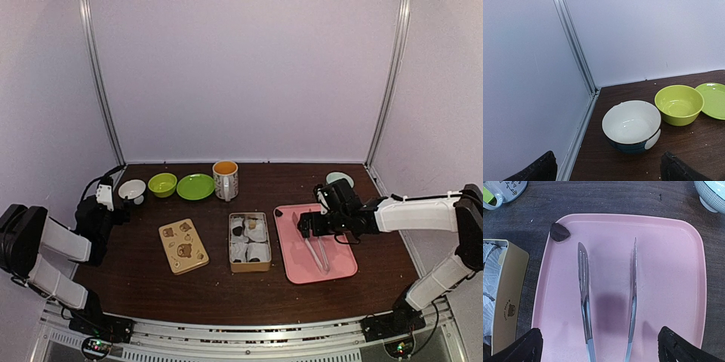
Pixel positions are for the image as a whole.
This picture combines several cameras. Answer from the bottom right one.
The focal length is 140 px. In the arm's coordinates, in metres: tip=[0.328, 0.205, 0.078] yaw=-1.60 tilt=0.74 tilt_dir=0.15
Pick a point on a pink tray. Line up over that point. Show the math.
Pink tray: at (668, 249)
Spot straight below the gripper: (608, 325)
Error right in the image ≈ 0.085 m
Error up in the image ≈ 0.093 m
Image right, in the arm's axes = (cos(yaw), sin(yaw)) = (cos(-1.60), sin(-1.60)) = (-0.029, -1.000)
Image up, in the arm's axes = (-sin(yaw), cos(yaw)) = (1.000, -0.029)
Move = error right · image right + error up · image up = 0.085 · (-0.029, -1.000) + 0.093 · (1.000, -0.029) = (0.091, -0.088) m
New position = tip + move = (0.328, 0.205) + (0.091, -0.088) = (0.419, 0.117) m
Distance to move = √(0.091² + (-0.088)²) = 0.127 m
Lined up before moving (within 0.02 m)? 0.127 ≥ 0.02, so no
